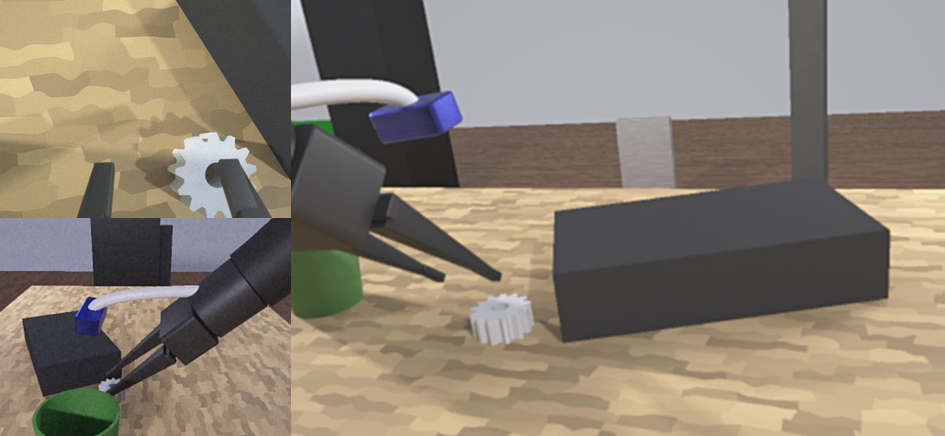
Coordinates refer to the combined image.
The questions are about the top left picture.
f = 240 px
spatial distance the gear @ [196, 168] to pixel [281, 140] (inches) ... 2.1
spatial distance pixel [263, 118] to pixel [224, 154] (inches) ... 1.4
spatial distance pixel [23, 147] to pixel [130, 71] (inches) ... 2.9
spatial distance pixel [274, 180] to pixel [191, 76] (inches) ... 3.2
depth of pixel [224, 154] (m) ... 0.126
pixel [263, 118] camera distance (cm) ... 13.8
